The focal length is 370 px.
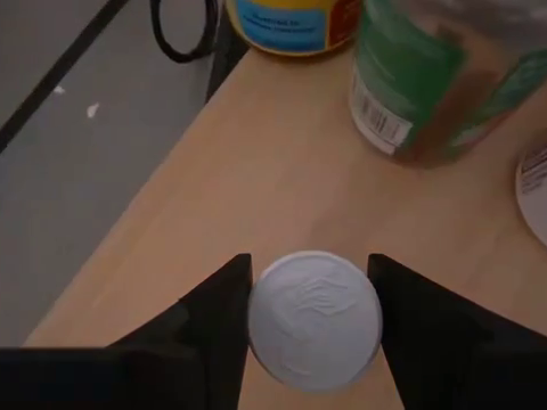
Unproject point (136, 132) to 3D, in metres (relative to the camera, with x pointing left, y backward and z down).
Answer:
(0.447, -1.207, -0.236)

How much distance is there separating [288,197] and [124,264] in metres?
0.08

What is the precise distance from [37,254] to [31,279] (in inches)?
3.08

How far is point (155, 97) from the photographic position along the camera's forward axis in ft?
3.98

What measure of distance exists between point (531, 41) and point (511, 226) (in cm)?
8.9

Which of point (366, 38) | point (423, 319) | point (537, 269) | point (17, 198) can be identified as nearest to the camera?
point (423, 319)

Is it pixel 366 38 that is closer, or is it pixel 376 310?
pixel 376 310

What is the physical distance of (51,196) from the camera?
119.9cm

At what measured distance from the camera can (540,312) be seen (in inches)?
5.29

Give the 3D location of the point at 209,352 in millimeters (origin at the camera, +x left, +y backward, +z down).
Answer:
(11, -63, 25)

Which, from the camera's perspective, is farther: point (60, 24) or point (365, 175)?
point (60, 24)

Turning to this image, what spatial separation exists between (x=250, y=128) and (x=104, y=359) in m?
0.14

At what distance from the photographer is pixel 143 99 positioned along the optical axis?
1219 millimetres

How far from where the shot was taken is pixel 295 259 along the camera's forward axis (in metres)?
0.09

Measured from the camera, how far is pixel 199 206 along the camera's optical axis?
0.16 metres

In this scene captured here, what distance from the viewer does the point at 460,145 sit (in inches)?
4.99

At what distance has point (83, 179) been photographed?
1.20m

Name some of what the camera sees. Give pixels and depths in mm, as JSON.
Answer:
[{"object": "shelf", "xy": [251, 195], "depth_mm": 159}]
